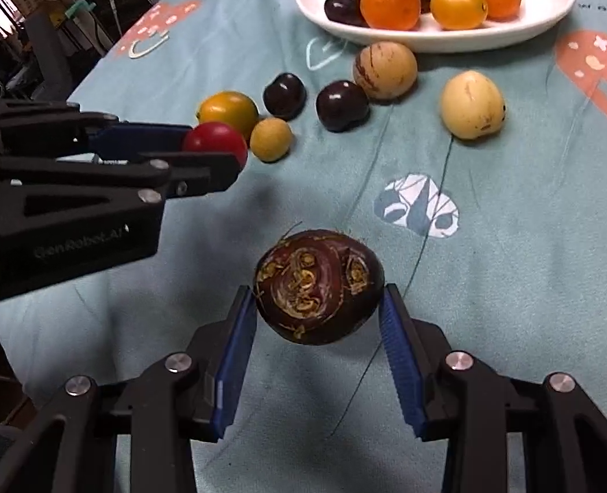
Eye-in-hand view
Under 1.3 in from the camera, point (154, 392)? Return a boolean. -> false
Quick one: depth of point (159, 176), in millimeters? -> Approximately 105 mm.
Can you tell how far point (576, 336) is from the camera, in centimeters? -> Approximately 12.1 cm.
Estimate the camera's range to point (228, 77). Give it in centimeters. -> It's roughly 28.3 cm from the lens.
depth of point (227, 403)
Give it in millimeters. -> 76 mm, roughly.
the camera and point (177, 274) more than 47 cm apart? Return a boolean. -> false
